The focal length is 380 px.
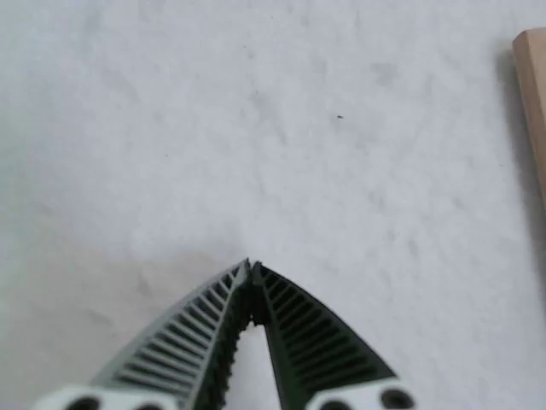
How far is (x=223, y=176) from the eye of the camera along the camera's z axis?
5.36 inches

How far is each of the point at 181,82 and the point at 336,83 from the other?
5.7cm

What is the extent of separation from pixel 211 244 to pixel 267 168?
33 millimetres

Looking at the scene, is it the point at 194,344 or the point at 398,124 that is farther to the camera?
the point at 398,124

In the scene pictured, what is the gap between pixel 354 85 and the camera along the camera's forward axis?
14.0cm

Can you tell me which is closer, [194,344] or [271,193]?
[194,344]

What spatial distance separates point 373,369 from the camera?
84 mm

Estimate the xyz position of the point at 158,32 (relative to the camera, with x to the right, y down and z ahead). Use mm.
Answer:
(-43, -66, 147)

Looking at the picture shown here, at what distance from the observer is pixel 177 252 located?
13.3 centimetres

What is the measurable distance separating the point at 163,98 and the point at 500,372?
14.7 cm

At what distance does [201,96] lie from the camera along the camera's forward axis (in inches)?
5.57

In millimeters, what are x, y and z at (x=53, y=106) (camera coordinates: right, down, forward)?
(-81, -37, 143)

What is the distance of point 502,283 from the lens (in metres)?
0.126

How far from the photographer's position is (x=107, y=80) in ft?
0.473

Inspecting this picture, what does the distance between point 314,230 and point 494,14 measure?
10.4cm

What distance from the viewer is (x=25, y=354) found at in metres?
0.130

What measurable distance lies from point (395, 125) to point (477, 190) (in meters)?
0.035

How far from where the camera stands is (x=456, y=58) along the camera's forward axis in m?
0.139

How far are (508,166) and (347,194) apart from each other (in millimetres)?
55

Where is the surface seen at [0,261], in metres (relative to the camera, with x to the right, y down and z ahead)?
(-0.095, 0.019, 0.134)
